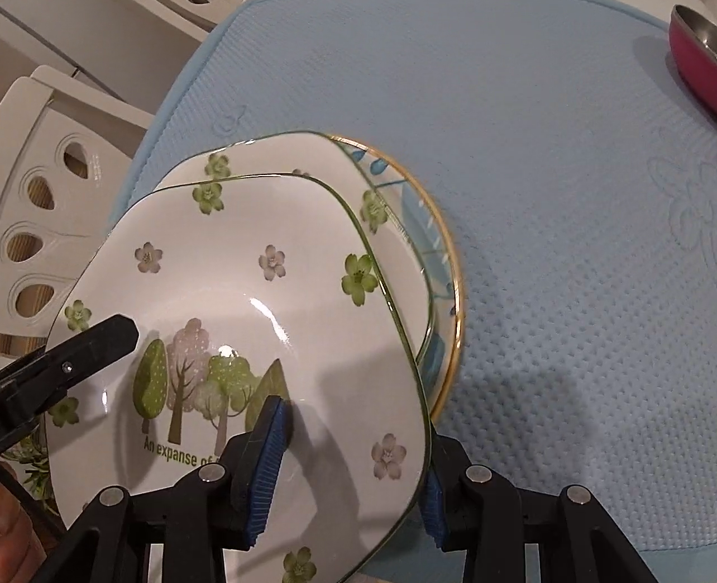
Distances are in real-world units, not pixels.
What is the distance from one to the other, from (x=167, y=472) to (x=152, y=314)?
80mm

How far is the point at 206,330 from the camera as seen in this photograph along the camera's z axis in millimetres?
148

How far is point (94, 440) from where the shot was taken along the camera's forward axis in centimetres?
13.5

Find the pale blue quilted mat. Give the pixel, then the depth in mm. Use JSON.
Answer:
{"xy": [531, 147], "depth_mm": 162}

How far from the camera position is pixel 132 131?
0.333 metres

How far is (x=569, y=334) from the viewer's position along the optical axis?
136mm

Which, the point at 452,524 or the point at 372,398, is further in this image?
the point at 372,398

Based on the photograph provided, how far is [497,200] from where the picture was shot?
161 mm

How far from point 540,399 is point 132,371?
0.201 m

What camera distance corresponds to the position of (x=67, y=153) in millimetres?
270

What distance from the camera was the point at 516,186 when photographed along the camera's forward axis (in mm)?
160

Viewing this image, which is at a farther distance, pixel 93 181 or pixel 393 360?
pixel 93 181

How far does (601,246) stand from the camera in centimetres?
14.1

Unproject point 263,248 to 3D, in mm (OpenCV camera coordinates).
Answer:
(-40, -19, 141)

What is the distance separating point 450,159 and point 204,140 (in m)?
0.184

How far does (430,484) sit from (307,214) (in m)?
0.103

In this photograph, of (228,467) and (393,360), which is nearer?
(228,467)

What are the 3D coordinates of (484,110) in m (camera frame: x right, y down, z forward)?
(0.076, -0.108, 0.175)
